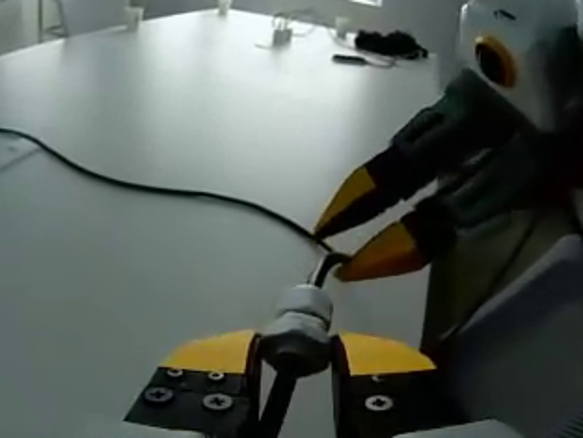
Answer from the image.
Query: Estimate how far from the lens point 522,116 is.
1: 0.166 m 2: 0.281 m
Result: 1
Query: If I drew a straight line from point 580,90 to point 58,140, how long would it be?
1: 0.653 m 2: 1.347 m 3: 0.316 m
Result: 1
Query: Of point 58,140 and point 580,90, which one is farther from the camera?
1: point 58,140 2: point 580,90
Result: 1
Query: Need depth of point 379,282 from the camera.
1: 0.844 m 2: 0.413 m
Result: 2
